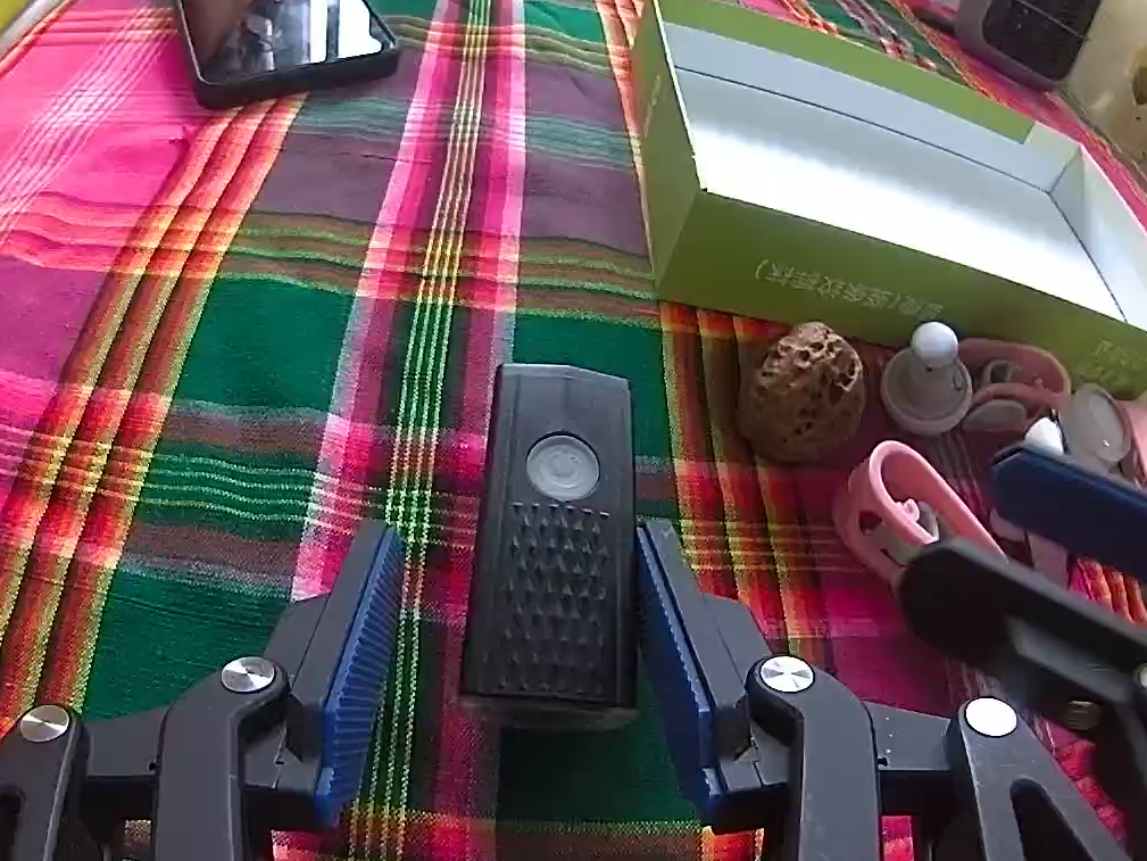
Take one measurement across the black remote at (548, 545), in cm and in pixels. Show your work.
Real size ≈ 2.6 cm
Edge pixels: (475, 544), (635, 547)
Size in the image = √((635 - 475)² + (547 - 544)²) = 160 px
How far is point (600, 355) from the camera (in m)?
0.17
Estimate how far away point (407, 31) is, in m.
0.26
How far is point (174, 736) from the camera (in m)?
0.06
